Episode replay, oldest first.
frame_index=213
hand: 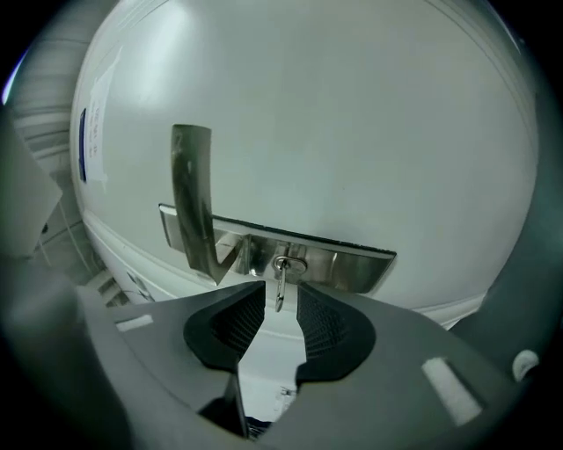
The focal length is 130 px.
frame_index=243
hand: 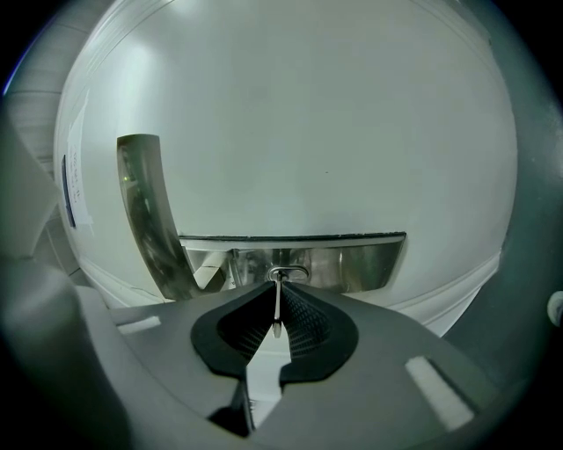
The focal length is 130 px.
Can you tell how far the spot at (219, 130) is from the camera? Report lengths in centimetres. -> Around 8.1cm
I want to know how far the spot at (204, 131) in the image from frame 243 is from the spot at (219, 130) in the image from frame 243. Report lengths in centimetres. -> Around 1.3cm
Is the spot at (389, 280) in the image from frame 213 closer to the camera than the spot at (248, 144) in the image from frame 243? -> No
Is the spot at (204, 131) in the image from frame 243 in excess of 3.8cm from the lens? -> Yes
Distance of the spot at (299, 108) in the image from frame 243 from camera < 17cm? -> Yes
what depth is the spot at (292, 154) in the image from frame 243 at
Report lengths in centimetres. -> Around 8.6cm
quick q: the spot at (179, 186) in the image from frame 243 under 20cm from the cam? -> Yes
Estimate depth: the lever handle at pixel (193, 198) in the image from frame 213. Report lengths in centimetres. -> Around 8.8cm
